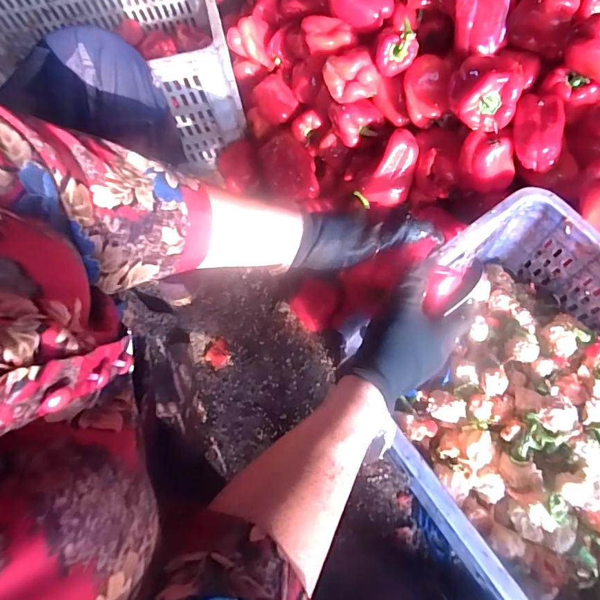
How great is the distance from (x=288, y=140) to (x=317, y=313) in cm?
34.7

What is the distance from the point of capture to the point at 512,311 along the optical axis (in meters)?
0.591

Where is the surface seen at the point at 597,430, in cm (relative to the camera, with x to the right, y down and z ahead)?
(36.8, 15.7, 51.4)

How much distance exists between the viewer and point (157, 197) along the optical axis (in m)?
0.328

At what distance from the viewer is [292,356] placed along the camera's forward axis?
29.68 inches

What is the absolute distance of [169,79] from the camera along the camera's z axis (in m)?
0.649

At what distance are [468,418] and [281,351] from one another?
33.3 cm

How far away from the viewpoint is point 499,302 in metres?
0.603

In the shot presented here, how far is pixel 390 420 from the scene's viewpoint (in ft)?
1.170

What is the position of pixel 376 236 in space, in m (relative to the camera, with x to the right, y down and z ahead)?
(0.079, -0.066, 0.414)

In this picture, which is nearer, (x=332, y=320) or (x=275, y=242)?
(x=275, y=242)

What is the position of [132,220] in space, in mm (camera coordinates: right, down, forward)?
(-122, -61, 320)

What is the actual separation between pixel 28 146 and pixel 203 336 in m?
0.555

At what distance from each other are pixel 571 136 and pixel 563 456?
0.424 meters

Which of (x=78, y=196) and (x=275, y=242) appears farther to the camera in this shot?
(x=275, y=242)

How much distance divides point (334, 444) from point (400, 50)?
0.552 metres

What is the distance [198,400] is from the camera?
74.9 centimetres

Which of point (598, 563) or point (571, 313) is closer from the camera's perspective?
point (598, 563)

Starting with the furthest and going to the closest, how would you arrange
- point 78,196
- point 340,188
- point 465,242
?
point 340,188 → point 465,242 → point 78,196

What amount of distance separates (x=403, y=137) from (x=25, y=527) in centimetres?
59.9

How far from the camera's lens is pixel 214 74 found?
0.668m

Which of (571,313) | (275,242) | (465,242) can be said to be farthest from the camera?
(571,313)

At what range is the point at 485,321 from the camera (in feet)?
1.864
